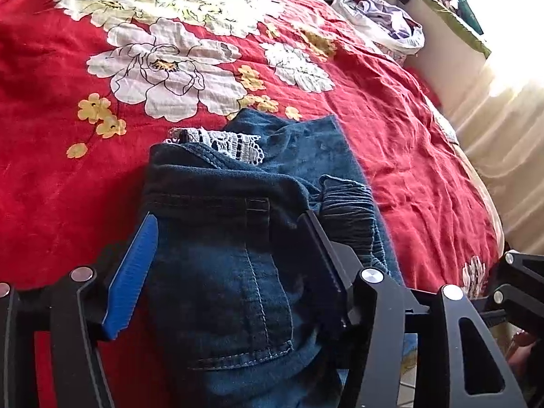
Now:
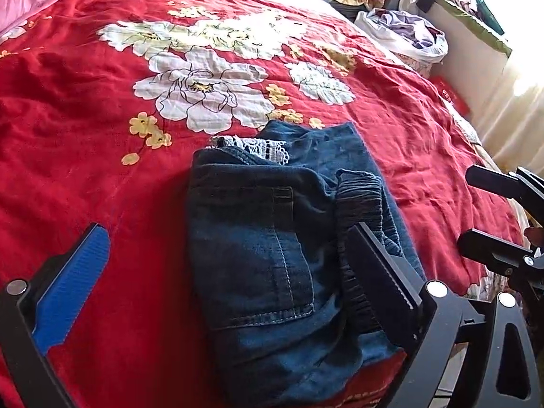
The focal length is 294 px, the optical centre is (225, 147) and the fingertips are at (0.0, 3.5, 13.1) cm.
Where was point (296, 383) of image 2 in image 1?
out of view
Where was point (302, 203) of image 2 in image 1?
[281, 218]
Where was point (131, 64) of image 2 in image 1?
[87, 36]
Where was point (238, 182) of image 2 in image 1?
[203, 190]
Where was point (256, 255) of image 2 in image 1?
[226, 286]
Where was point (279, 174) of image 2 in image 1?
[254, 183]
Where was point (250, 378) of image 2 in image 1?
out of view
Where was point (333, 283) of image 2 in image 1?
[315, 317]
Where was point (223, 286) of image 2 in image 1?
[187, 321]
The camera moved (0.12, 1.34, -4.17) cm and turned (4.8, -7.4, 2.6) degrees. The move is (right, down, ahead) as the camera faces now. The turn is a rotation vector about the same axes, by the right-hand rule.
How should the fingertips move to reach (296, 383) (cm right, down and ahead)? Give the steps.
In image 1: out of view, so can't triangulate
Estimated depth ≈ 11.3 cm
Right of the camera ≈ 3.7 cm
Down from the camera ≈ 12.4 cm
From the fingertips = (right, down, depth) − fingertips = (3.7, 12.4, 11.3) − (0.0, 3.5, 13.1) = (3.7, 8.9, -1.8) cm
Between the fingers? no
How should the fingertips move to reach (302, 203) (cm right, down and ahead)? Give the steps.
In image 1: (281, 218)
Lens distortion: small
Corrected for the turn = (281, 218) rotated by (-4.8, 7.4, -2.6) degrees = (327, 244)
Shift in y = 244 − 203 = 41 px
Pixels from centre = 244 − 147 = 97 px
Depth = (focal length × move down − pixels from centre × move ahead) / shift = (294 × 1.34 − 97 × (-4.17)) / 41 = (393.96 − (-404.49)) / 41 = 798.45 / 41 = 19.5 cm
Right of the camera ≈ 5.4 cm
Down from the camera ≈ 3.8 cm
From the fingertips = (right, down, depth) − fingertips = (5.4, 3.8, 19.5) − (0.0, 3.5, 13.1) = (5.4, 0.3, 6.4) cm
Between the fingers? no
